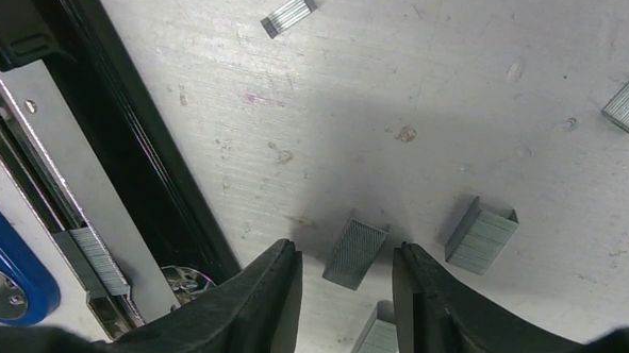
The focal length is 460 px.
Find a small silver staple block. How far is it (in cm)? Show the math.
Position in the image: (485, 229)
Endpoints: (460, 223), (501, 249)
Span in pixels = sqrt((501 - 460)^2 + (249 - 223)^2) = 49 px
Actual span ≈ 1.4 cm
Distance = focal length * actual span / span in pixels = 460 * 1.4 / 49 = 13.1 cm
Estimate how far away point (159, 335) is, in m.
0.071
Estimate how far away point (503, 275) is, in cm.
15.0
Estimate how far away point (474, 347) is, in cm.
6.4
